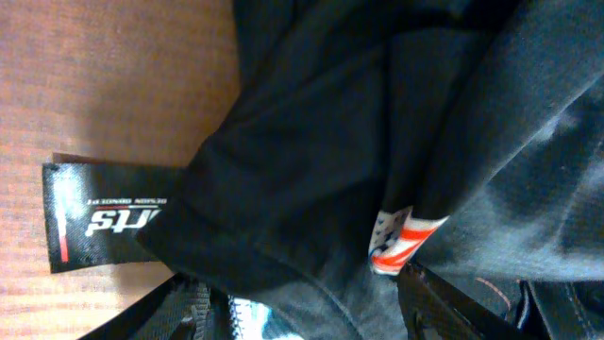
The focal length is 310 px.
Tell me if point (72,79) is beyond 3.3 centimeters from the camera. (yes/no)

yes

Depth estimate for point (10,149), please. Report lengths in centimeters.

roughly 7.8 centimeters

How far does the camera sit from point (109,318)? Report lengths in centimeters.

roughly 9.6 centimeters

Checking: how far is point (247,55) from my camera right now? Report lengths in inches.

roughly 3.3 inches

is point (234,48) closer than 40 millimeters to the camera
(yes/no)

no

